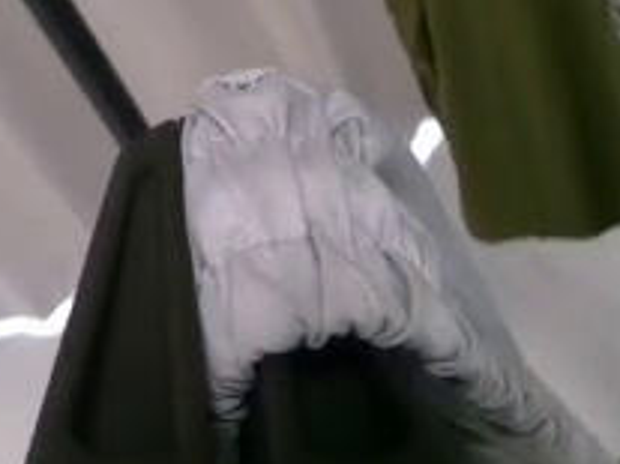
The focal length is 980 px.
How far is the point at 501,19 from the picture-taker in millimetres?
681

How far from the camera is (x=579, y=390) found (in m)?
1.272

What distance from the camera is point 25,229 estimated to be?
1429mm

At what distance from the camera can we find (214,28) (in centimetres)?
128.7

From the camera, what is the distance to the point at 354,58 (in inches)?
53.82

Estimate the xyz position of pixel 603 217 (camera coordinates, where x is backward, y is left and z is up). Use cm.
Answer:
(-82.4, -22.4, 1.3)

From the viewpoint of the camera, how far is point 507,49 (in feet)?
2.311

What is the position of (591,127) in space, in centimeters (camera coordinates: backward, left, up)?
(-74.0, -19.4, 7.6)

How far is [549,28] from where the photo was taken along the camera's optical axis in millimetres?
663

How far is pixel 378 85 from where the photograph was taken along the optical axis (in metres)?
1.406

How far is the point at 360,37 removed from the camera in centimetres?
134.6
